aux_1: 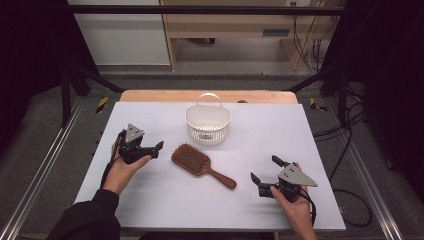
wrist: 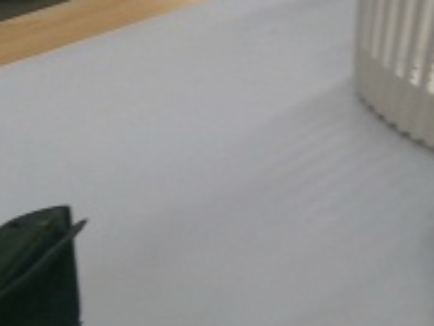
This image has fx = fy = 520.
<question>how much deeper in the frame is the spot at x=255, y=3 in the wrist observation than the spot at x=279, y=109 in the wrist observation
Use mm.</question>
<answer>77</answer>
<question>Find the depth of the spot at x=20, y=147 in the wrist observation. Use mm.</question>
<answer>257</answer>
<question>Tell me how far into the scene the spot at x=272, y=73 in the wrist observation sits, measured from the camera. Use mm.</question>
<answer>283</answer>
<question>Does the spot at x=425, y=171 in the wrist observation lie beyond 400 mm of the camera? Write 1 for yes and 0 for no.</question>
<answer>0</answer>
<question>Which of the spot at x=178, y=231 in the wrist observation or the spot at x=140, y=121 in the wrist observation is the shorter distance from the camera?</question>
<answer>spot at x=178, y=231 in the wrist observation</answer>
